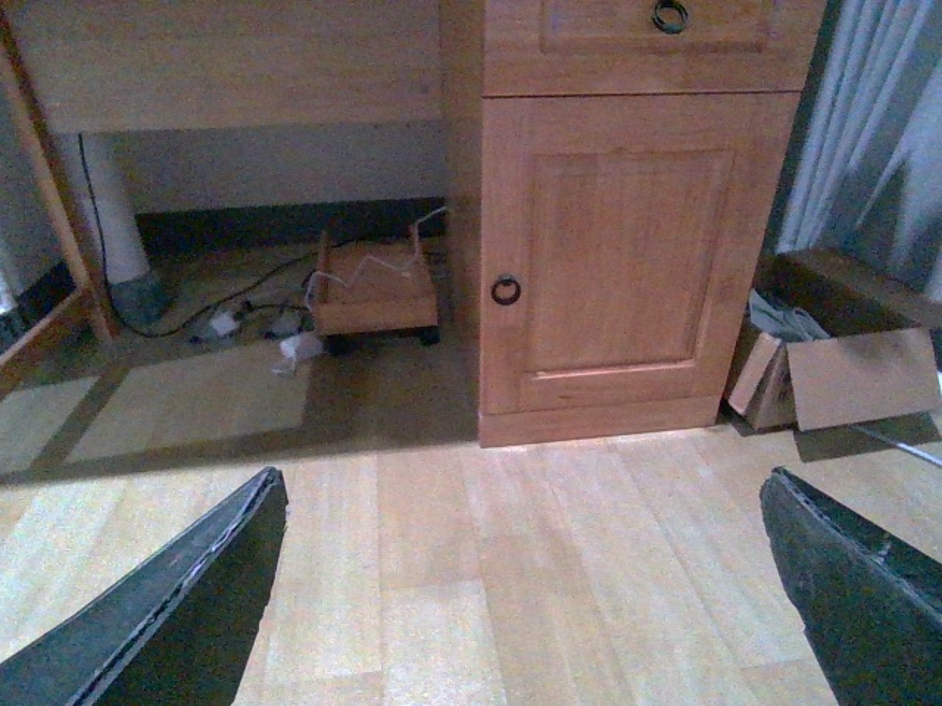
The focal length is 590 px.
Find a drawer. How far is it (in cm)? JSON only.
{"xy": [548, 47], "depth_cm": 68.8}
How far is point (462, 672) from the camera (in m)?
0.638
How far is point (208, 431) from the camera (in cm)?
102.7
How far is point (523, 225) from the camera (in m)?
0.789
